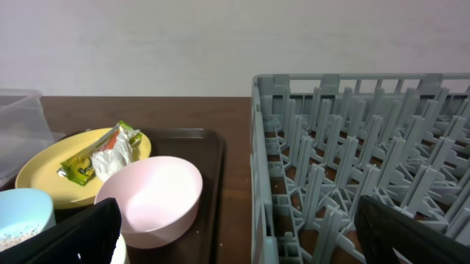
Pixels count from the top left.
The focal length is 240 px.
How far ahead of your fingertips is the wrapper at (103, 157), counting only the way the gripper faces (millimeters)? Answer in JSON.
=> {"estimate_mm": 227}
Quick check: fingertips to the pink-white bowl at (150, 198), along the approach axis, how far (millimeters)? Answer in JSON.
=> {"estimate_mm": 172}
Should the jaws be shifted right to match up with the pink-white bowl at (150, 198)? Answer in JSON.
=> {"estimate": false}
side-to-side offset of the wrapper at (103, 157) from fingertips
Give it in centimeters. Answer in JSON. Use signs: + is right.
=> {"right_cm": -19.1}
